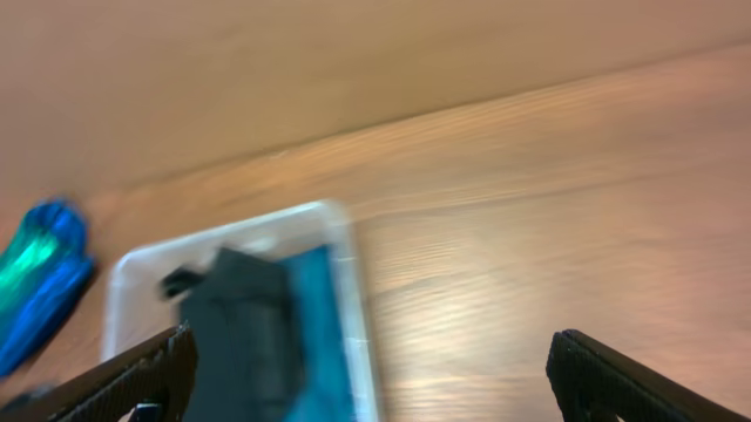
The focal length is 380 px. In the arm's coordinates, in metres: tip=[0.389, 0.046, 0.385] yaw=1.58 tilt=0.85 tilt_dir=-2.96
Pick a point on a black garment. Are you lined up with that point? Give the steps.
Black garment: pixel (236, 310)
Where the gripper would land, going straight down: (436, 366)
Offset right in the picture: about -0.206 m
Offset up in the picture: about 0.054 m
Picture right, in the arm's axes = (cos(yaw), sin(yaw)) = (cos(1.58), sin(1.58)) = (-0.009, 1.000)
Picture up, in the arm's axes = (-sin(yaw), cos(yaw)) = (-1.000, -0.009)
Move = offset right * picture right + offset up * picture up = -0.206 * (-0.009, 1.000) + 0.054 * (-1.000, -0.009) = (-0.052, -0.206) m
New position = tip + move = (0.389, 0.046) + (-0.052, -0.206) = (0.337, -0.160) m
Distance to move = sqrt((-0.052)^2 + (-0.206)^2) = 0.212 m
Lined up (within 0.02 m)? 0.212 >= 0.02, so no
